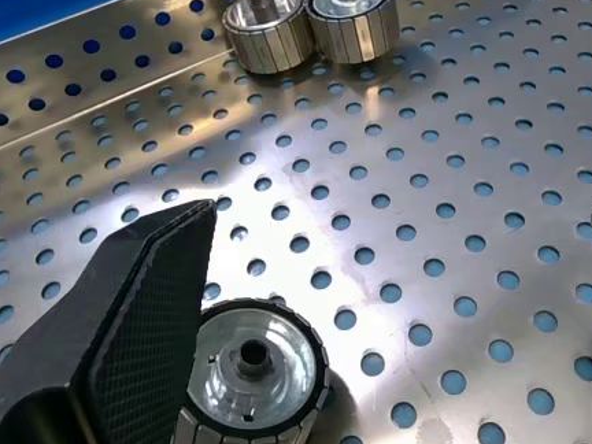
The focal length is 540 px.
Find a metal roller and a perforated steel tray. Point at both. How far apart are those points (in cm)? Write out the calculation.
Metal roller: pixel (354, 14), depth ≈ 21.6 cm
Perforated steel tray: pixel (591, 51), depth ≈ 21.7 cm
Gap across the image ≈ 9.7 cm
Depth gap = 21.7 - 21.6 = 0.1 cm
Distance = √(gap across the image² + depth gap²) = √(9.7² + 0.1²) = 9.7 cm
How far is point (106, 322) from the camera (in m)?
0.06
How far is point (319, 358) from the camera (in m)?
0.13
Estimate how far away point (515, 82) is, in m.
0.21
